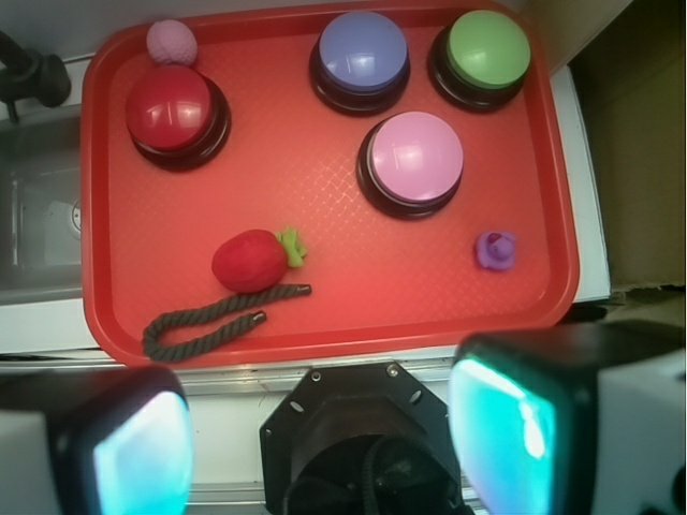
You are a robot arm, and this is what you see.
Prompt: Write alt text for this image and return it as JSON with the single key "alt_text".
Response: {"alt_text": "Overhead view of a red tray with four colourful dome buttons, a pink ball, a red toy with a green top, a dark rope and a small purple toy, next to a sink."}

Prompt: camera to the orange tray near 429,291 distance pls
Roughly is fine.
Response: 294 mm.

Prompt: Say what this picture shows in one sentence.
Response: A red tray holds four coloured push buttons, a red plush or toy fruit with a green top, a dark rope, a pink ball and a small purple toy, seen from above with gripper parts in the foreground.

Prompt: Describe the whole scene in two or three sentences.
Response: A red tray sits on a white surface beside a sink and a dark faucet, with what looks like cardboard on the right. On the tray are red, blue, green and pink dome buttons with black bases, along with a textured pink ball, a red toy with a green leafy top, a folded dark rope and a small purple toy. Dark gripper parts with glowing blue-green surfaces fill the lower corners.

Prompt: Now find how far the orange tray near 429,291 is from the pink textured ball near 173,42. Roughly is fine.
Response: 293 mm.

